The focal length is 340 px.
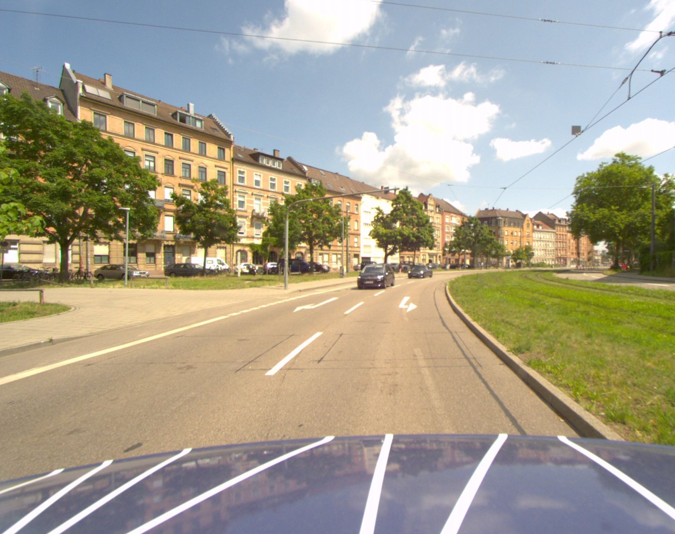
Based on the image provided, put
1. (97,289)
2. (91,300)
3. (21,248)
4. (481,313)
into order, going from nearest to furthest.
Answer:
(481,313)
(91,300)
(97,289)
(21,248)

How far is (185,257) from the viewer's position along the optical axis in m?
46.2

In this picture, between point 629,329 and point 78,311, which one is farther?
point 78,311

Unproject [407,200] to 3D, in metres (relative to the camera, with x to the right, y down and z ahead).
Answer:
(11.14, -10.21, 50.94)

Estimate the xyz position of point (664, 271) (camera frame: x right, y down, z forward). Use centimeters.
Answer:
(2863, 40, 2519)

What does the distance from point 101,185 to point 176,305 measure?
712 inches

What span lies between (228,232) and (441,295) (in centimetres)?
2122

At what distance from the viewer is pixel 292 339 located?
311 inches

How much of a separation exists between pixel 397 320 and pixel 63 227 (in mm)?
23900

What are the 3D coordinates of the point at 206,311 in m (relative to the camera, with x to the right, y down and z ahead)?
(-4.69, 1.64, 13.49)

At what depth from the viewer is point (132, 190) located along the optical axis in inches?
1097

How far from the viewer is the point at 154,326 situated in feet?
35.7

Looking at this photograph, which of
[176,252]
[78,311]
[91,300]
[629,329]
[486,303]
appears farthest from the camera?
[176,252]

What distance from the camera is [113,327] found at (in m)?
10.5

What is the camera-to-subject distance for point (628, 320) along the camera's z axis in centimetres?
755

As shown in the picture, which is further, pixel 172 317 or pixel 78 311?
pixel 78 311

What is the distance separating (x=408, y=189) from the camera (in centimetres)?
4958

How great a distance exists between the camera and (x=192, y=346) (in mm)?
7825

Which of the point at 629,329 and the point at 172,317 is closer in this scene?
the point at 629,329

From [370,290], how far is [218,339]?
13.5m

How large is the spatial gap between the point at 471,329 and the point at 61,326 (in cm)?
1091

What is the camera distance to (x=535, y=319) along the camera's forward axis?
822 cm

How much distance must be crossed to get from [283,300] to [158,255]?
32.8 metres
